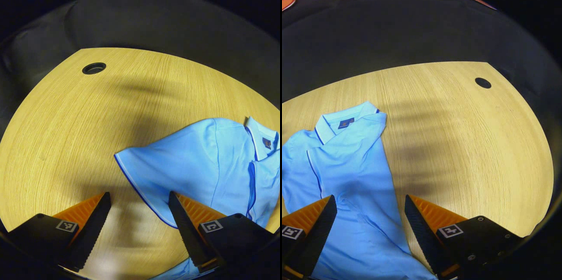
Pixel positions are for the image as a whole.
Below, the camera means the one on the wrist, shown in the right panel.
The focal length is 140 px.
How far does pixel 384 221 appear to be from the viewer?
18.6cm

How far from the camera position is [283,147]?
0.24 meters

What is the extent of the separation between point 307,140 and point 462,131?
0.37 metres

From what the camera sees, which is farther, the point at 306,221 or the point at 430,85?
the point at 430,85

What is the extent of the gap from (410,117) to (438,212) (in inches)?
9.35

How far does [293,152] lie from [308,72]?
1.025 ft

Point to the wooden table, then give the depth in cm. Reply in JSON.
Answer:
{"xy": [471, 144], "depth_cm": 27.5}

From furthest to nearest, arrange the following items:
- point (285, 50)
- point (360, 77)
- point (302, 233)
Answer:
point (360, 77) > point (285, 50) > point (302, 233)

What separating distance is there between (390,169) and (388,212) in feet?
0.29

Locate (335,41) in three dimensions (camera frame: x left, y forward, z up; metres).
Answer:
(0.203, 0.242, 0.327)

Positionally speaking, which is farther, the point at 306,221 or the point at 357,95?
the point at 357,95

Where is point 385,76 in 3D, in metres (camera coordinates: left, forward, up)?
(0.100, 0.393, 0.231)

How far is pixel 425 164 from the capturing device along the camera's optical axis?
9.92 inches

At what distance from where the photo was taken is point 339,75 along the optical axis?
1.201 ft

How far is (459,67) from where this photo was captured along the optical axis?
16.60 inches

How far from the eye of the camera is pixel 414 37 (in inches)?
12.60

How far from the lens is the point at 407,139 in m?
0.28

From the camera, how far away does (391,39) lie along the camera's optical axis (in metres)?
0.31

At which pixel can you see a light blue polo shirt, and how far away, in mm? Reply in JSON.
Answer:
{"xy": [345, 170], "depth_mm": 232}
